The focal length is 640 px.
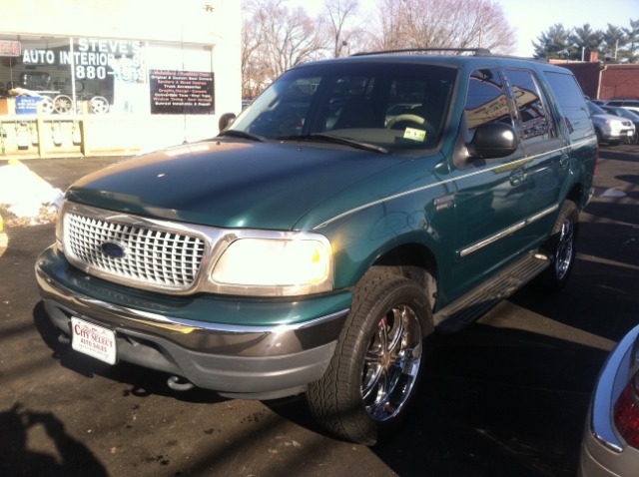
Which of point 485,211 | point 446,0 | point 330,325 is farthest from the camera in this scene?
point 446,0

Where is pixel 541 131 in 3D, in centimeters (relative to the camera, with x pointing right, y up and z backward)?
(173, 84, -498)

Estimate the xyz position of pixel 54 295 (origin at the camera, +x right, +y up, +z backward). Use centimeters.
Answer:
(-133, -29, -320)

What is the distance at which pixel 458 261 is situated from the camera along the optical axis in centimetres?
378

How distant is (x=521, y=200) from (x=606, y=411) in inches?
97.0

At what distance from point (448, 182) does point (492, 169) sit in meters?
0.59

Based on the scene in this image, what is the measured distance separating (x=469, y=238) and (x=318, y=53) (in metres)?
44.4

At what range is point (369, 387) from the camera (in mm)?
3311

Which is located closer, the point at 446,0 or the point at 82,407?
the point at 82,407

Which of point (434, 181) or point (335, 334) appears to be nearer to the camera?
point (335, 334)

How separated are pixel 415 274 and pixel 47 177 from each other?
8.94 meters

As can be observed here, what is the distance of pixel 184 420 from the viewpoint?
3488 mm

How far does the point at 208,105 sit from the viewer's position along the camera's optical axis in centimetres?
1523

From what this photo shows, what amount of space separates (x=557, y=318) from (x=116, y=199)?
371cm

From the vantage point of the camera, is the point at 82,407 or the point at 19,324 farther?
the point at 19,324

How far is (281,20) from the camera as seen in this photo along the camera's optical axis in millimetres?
46188

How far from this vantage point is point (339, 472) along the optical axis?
3.05 meters

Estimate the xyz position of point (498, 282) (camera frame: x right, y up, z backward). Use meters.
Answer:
(1.27, -0.32, -4.54)

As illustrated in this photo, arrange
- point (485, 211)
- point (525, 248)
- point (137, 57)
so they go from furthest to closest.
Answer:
1. point (137, 57)
2. point (525, 248)
3. point (485, 211)

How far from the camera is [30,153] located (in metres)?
13.1

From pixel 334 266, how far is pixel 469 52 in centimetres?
298

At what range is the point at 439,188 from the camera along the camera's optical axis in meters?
3.50

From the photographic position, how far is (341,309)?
2.80 meters
